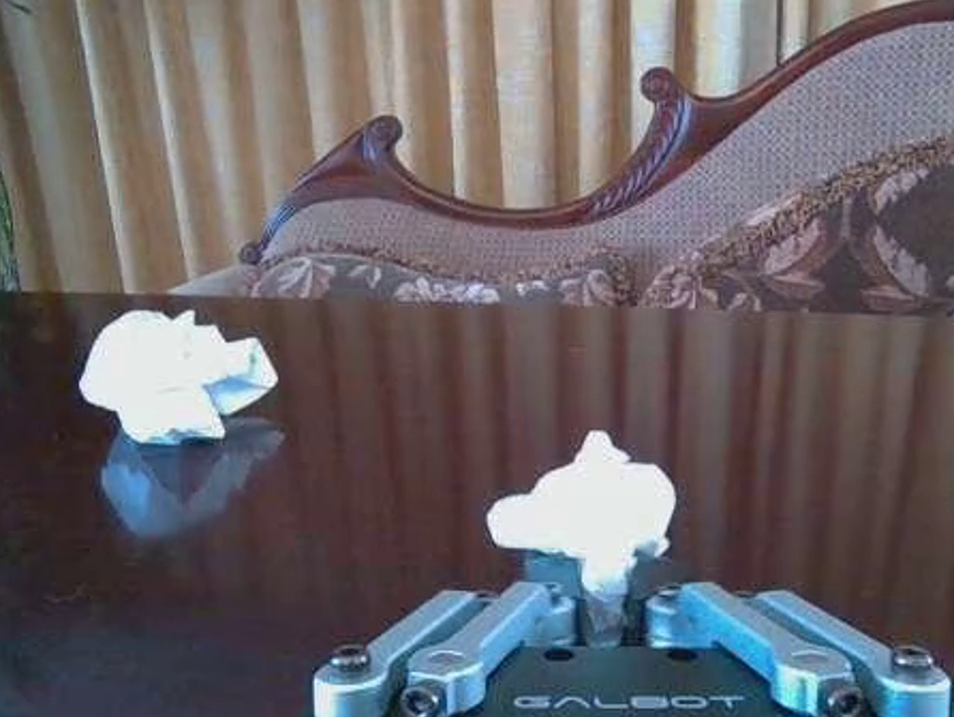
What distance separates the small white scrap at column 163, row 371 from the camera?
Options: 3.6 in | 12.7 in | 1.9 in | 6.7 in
12.7 in

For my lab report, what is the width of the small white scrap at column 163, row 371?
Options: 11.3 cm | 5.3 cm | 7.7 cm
5.3 cm

